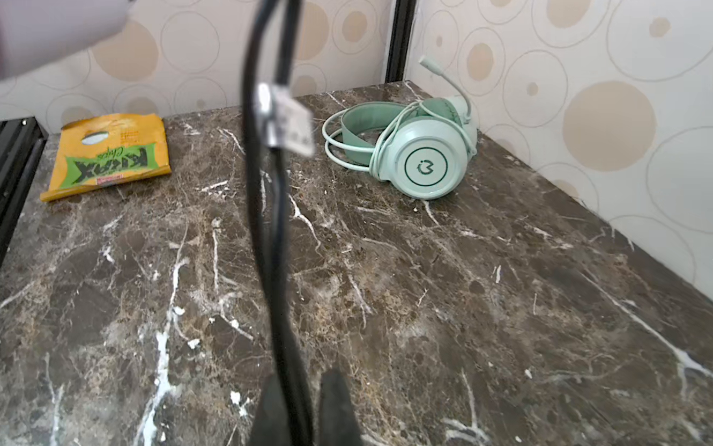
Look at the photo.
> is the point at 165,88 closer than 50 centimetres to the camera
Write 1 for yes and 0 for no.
0
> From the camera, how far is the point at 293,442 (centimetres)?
Roughly 8.2 centimetres from the viewpoint.
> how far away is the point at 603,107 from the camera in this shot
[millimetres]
490 millimetres from the camera.
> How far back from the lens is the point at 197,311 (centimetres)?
The camera is 34.5 centimetres from the point at 197,311.
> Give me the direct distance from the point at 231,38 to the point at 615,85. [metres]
About 0.593 metres apart.
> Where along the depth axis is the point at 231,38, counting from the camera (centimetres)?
I'd estimate 63.3 centimetres.
